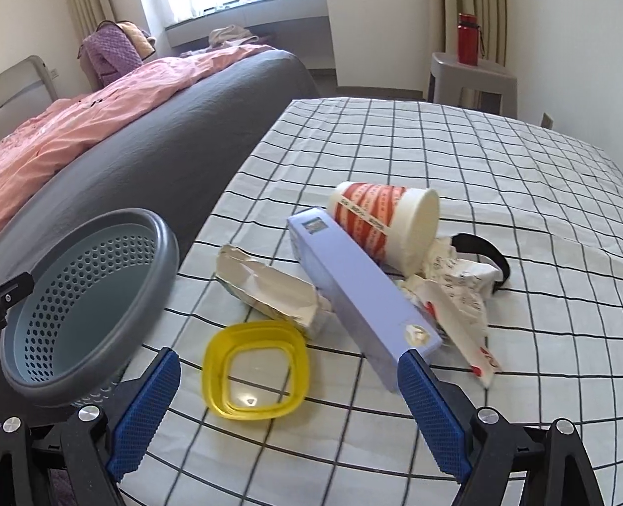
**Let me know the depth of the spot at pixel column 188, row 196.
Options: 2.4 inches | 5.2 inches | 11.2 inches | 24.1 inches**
24.1 inches

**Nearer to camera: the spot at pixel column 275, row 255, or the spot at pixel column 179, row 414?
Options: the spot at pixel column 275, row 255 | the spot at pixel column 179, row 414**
the spot at pixel column 179, row 414

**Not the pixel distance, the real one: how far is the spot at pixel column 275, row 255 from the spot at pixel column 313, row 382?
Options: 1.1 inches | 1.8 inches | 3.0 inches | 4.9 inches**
4.9 inches

